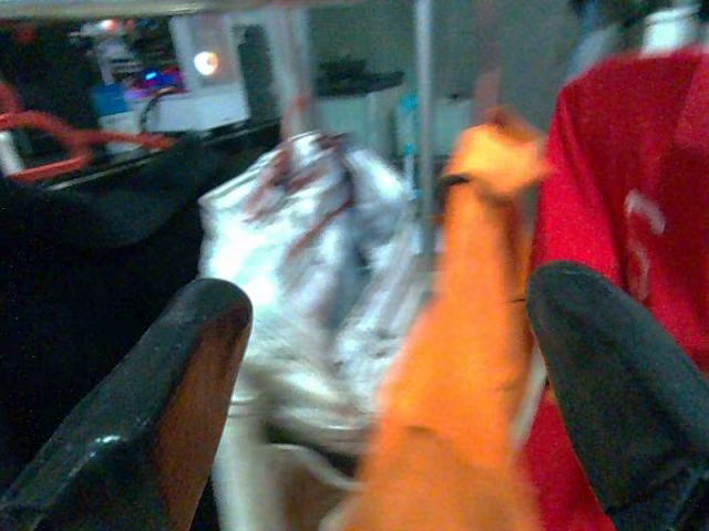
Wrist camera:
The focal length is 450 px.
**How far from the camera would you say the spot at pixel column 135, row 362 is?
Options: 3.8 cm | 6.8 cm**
6.8 cm

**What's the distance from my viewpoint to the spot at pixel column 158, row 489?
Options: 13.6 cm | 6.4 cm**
6.4 cm

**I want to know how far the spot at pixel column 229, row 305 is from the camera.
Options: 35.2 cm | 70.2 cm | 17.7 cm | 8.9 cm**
8.9 cm

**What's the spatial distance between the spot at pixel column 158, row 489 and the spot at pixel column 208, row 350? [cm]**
2.2 cm.

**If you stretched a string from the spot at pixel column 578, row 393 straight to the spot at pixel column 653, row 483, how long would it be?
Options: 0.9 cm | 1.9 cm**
1.9 cm

